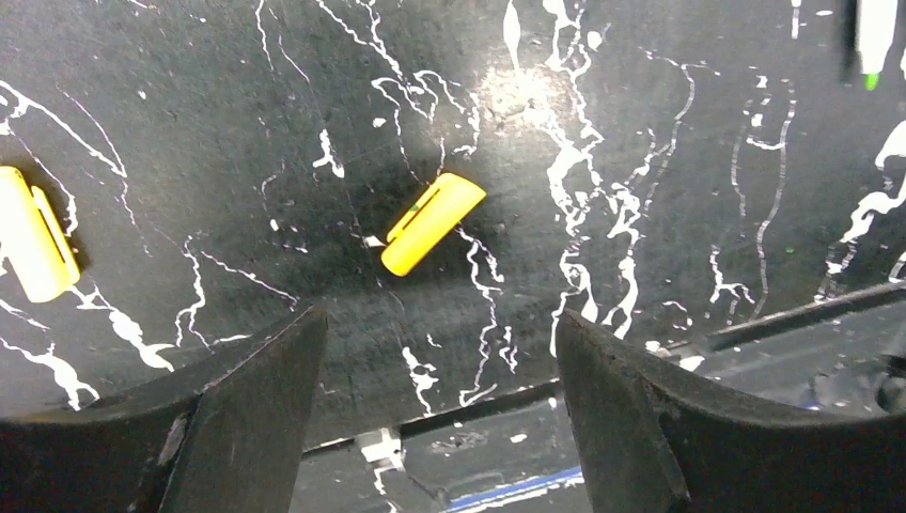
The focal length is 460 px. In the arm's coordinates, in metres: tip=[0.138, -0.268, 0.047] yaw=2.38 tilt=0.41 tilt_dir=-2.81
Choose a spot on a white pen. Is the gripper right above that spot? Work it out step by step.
White pen: pixel (873, 53)
Where the gripper would land: (424, 269)
Error right in the picture ≈ 0.156 m
Error up in the picture ≈ 0.073 m
Picture right, in the arm's axes = (cos(yaw), sin(yaw)) = (cos(2.38), sin(2.38)) = (-0.724, 0.690)
Picture up, in the arm's axes = (-sin(yaw), cos(yaw)) = (-0.690, -0.724)
Move = error right × picture right + error up × picture up = 0.156 × (-0.724, 0.690) + 0.073 × (-0.690, -0.724) = (-0.163, 0.055) m
New position = tip + move = (0.138, -0.268) + (-0.163, 0.055) = (-0.025, -0.213) m
Length of the move = √((-0.163)² + 0.055²) = 0.172 m
Lined up (within 0.02 m)? 0.172 ≥ 0.02, so no
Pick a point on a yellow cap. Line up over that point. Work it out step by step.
Yellow cap: pixel (454, 195)
Where the gripper would land: (424, 269)
Error right in the picture ≈ 0.011 m
Error up in the picture ≈ 0.032 m
Picture right, in the arm's axes = (cos(yaw), sin(yaw)) = (cos(2.38), sin(2.38)) = (-0.724, 0.690)
Picture up, in the arm's axes = (-sin(yaw), cos(yaw)) = (-0.690, -0.724)
Move = error right × picture right + error up × picture up = 0.011 × (-0.724, 0.690) + 0.032 × (-0.690, -0.724) = (-0.030, -0.016) m
New position = tip + move = (0.138, -0.268) + (-0.030, -0.016) = (0.108, -0.284) m
Length of the move = √((-0.030)² + (-0.016)²) = 0.034 m
Lined up before moving (within 0.02 m)? 0.034 ≥ 0.02, so no
